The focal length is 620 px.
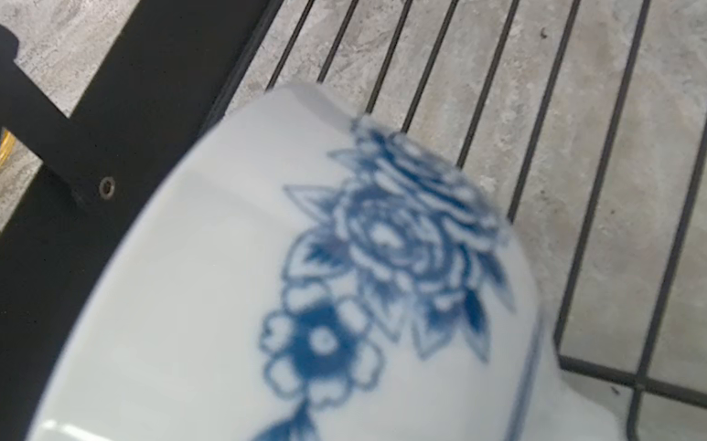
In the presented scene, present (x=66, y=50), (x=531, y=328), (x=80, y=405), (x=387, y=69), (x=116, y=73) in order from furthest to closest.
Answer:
1. (x=66, y=50)
2. (x=387, y=69)
3. (x=116, y=73)
4. (x=531, y=328)
5. (x=80, y=405)

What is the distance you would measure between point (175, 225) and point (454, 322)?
3.2cm

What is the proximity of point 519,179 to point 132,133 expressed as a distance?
11.3cm

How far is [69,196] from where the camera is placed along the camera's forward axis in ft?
0.505

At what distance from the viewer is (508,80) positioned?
209 millimetres

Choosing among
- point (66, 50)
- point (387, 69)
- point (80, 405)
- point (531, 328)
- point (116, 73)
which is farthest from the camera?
point (66, 50)

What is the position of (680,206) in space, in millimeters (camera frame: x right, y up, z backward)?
(85, 3, -175)

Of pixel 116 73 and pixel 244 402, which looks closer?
pixel 244 402

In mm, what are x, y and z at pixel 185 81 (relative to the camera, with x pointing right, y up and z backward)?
(-53, 39, -186)

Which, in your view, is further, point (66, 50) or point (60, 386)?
point (66, 50)

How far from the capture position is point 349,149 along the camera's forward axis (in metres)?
0.077

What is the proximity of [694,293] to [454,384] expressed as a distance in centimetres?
12.3

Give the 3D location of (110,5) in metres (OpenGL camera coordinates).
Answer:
(-0.123, 0.099, -0.303)

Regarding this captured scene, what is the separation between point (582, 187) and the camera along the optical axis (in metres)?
0.184

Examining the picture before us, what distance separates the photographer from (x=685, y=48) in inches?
7.78

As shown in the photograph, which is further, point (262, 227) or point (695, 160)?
point (695, 160)

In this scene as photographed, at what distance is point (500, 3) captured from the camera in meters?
0.226

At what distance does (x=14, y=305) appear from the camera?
0.142 m

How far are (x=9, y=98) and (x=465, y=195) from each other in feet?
0.334

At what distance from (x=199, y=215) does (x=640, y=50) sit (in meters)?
0.177

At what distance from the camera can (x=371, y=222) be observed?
71 millimetres

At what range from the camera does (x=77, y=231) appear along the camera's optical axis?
0.157 meters

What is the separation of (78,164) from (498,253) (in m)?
0.116
